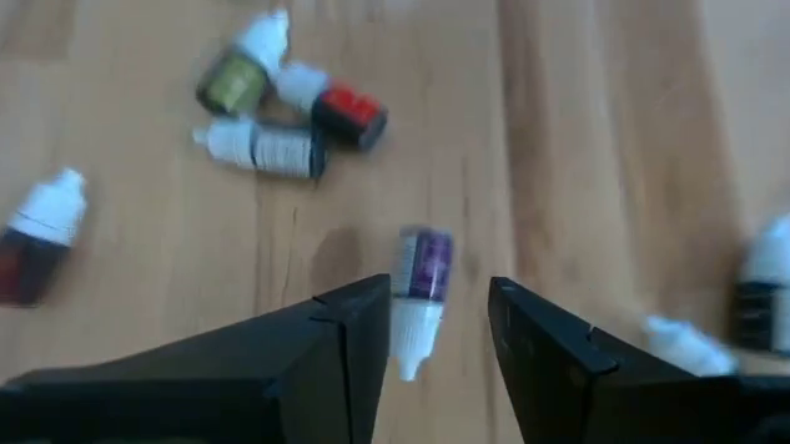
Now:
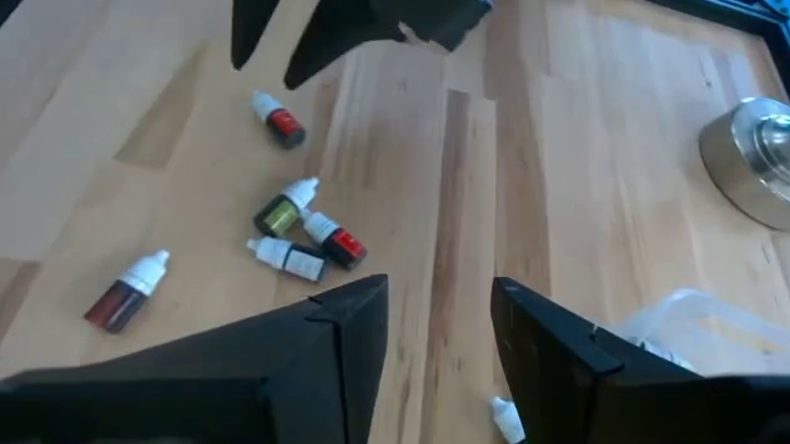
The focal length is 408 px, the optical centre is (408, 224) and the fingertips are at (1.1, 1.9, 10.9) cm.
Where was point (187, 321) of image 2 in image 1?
[135, 267]
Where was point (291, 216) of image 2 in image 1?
[252, 81]
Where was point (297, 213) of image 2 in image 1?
[262, 75]
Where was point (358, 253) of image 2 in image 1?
[371, 119]
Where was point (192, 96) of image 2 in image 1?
out of view
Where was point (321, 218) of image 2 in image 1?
[301, 73]
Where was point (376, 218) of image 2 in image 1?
[394, 64]
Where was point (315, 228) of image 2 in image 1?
[294, 92]
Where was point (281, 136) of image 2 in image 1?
out of view
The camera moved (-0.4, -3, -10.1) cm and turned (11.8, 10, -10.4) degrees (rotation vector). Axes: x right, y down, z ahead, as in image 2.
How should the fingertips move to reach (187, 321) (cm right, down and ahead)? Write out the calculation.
In image 1: (135, 267)
Lens distortion: small
Corrected for the turn = (135, 267) rotated by (-11.8, -10, 10.4) degrees = (-8, 300)
Disparity in x = -8 - 187 = -195 px
Pixels from centre = -8 - 408 = -416 px
Depth = (focal length × move right - pixels from centre × move ahead) / disparity = (408 × (-0.4) - (-416) × (-10.1)) / (-195) = (-163.2 - 4201.6) / (-195) = -4364.8 / (-195) = 22.4 cm
Right of the camera ≈ -12.3 cm
Down from the camera ≈ 5.4 cm
From the fingertips = (right, down, depth) - fingertips = (-12.3, 5.4, 22.4) - (1.1, 1.9, 10.9) = (-13.4, 3.5, 11.5) cm
Would closing now pinch that exact spot? no
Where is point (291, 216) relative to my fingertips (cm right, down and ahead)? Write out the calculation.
In image 1: (252, 81)
Lens distortion: small
Corrected for the turn = (252, 81) rotated by (-11.8, -10, 10.4) degrees = (199, 130)
Disparity in x = 199 - 291 = -92 px
Pixels from centre = 199 - 408 = -209 px
Depth = (focal length × move right - pixels from centre × move ahead) / disparity = (408 × (-0.4) - (-209) × (-10.1)) / (-92) = (-163.2 - 2110.9) / (-92) = -2274.1 / (-92) = 24.7 cm
Right of the camera = (x - centre x) × depth / focal length = (291 - 408) × 24.7 / 408 = -7.1 cm
Down from the camera = (y - centre y) × depth / focal length = (216 - 224) × 24.7 / 408 = -0.5 cm
From the fingertips = (right, down, depth) - fingertips = (-7.1, -0.5, 24.7) - (1.1, 1.9, 10.9) = (-8.2, -2.4, 13.8) cm
Would closing now pinch that exact spot? no
